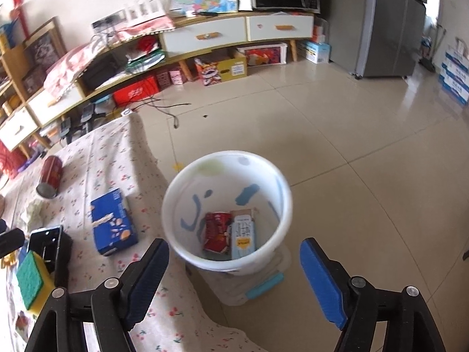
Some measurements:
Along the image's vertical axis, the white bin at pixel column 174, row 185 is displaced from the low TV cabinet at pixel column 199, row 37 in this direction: down.
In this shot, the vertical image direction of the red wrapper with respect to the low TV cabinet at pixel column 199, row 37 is down.
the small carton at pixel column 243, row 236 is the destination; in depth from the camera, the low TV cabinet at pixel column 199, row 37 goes closer
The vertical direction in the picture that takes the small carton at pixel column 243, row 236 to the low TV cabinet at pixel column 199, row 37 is up.
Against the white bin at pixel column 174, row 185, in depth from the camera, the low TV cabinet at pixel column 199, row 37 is farther.
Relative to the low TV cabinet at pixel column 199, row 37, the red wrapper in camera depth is closer.
